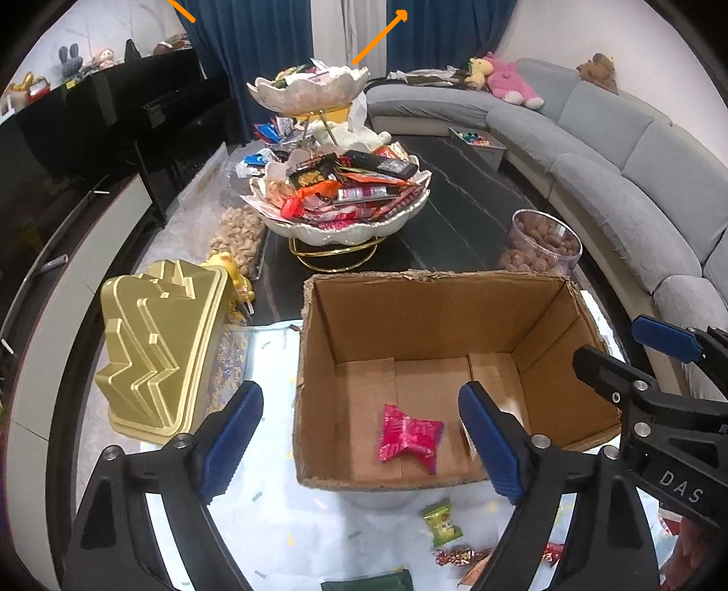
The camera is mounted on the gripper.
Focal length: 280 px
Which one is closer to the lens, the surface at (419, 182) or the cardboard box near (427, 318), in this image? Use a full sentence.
The surface at (419, 182) and the cardboard box near (427, 318) differ in depth, and the closer of them is the cardboard box near (427, 318).

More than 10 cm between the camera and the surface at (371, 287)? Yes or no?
yes

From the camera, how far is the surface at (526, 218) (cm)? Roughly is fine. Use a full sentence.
From the viewpoint of this photo, the surface at (526, 218) is 29 cm away.

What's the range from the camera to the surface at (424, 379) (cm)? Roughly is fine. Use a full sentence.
The surface at (424, 379) has a depth from the camera of 30 cm.

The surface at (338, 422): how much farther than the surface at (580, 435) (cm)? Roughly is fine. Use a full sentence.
The extra depth of the surface at (338, 422) over the surface at (580, 435) is 11 cm.

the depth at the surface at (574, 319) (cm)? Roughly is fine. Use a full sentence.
From the viewpoint of this photo, the surface at (574, 319) is 20 cm away.

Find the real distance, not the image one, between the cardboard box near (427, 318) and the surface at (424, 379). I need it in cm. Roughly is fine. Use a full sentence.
The distance separating the cardboard box near (427, 318) and the surface at (424, 379) is roughly 9 cm.

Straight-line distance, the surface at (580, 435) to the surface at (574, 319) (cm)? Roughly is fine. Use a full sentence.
A string stretched from the surface at (580, 435) to the surface at (574, 319) would measure 11 cm.

